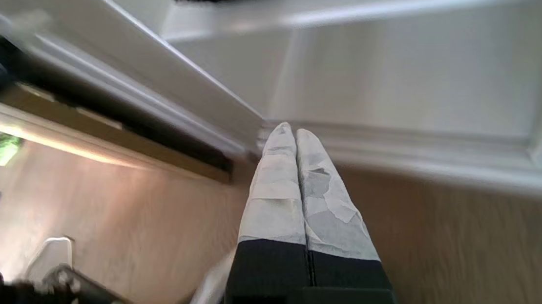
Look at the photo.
1. Under 0.5 metres from the camera, the bottom track at (x=438, y=157)?
no
2. From the camera, how far is the spot at (x=279, y=54)?
1.018 metres
3. Between the spot at (x=291, y=34) and the spot at (x=56, y=112), which is nearer the lens?
the spot at (x=56, y=112)
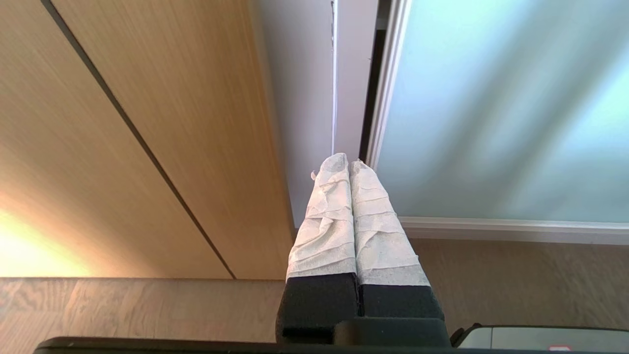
4. Under 0.61 metres from the camera, the tan wood-grain panel at (x=148, y=137)?
yes
5. From the camera, how far is the spot at (x=483, y=61)?
0.440 metres
6. Between the spot at (x=139, y=202) and the spot at (x=572, y=234), which is nearer the lens?
the spot at (x=139, y=202)
